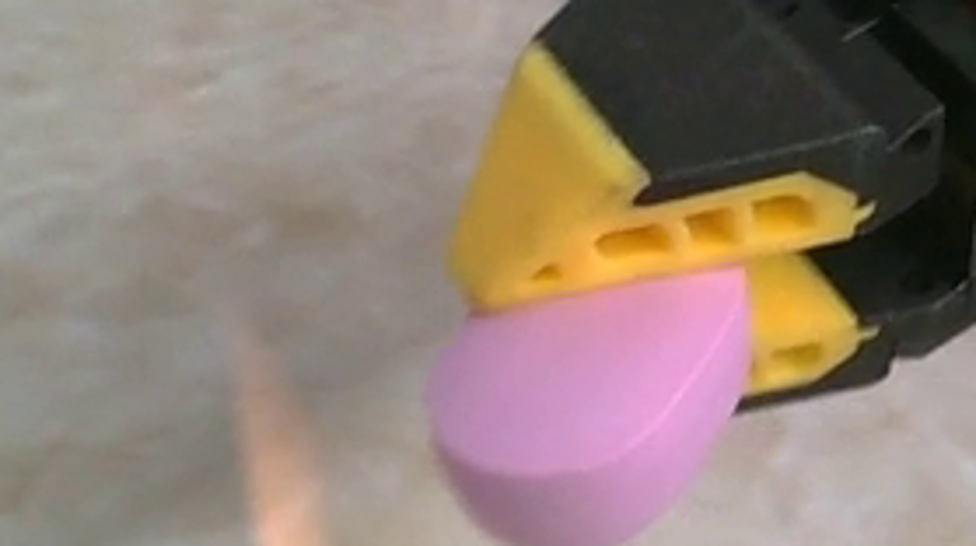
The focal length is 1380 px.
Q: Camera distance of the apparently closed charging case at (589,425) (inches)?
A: 8
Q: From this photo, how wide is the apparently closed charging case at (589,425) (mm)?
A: 47
